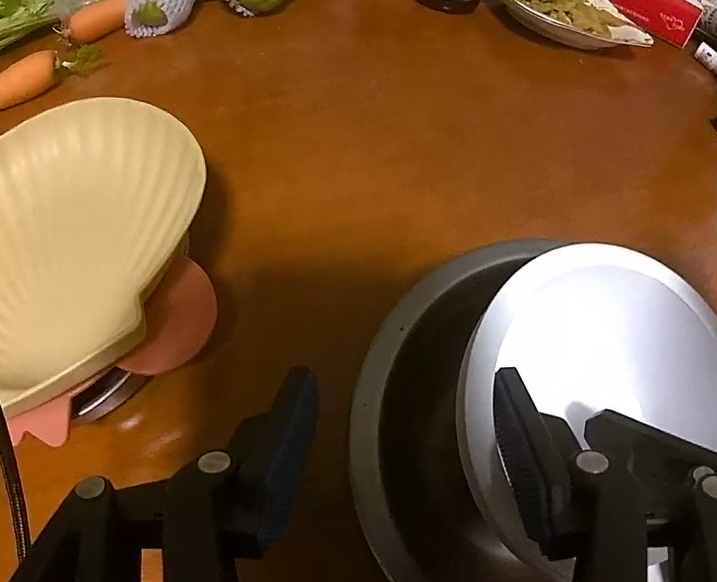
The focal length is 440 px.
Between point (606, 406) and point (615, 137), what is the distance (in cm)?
21.6

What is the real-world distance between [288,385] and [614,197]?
0.226 m

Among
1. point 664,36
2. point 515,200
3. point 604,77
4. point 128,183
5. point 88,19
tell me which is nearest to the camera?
point 128,183

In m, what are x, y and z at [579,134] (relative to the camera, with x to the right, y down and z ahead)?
(0.149, -0.107, 0.257)

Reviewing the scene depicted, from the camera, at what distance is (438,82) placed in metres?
0.269

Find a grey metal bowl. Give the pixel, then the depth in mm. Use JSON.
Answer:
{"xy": [404, 480], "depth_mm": 116}

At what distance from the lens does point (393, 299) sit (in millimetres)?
186

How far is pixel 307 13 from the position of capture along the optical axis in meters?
0.308

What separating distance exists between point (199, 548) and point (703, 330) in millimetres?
163

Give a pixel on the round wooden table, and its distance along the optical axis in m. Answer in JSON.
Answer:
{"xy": [411, 160], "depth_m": 0.228}

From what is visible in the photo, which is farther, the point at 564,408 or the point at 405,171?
the point at 405,171

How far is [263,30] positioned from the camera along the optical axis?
29.0 centimetres

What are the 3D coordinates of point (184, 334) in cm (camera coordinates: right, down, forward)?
(-6.0, 1.5, 14.1)

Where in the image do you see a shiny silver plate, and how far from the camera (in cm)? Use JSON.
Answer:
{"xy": [625, 338], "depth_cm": 13.9}

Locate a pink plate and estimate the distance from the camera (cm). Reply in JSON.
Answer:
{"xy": [176, 331], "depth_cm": 14.1}

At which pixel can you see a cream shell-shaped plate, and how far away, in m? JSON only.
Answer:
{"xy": [55, 231], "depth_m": 0.167}

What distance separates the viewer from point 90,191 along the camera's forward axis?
17.5 cm

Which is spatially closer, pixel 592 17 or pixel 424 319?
pixel 424 319

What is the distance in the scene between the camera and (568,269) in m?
0.122

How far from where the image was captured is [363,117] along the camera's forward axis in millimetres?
242

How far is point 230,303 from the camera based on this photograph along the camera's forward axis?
0.179m
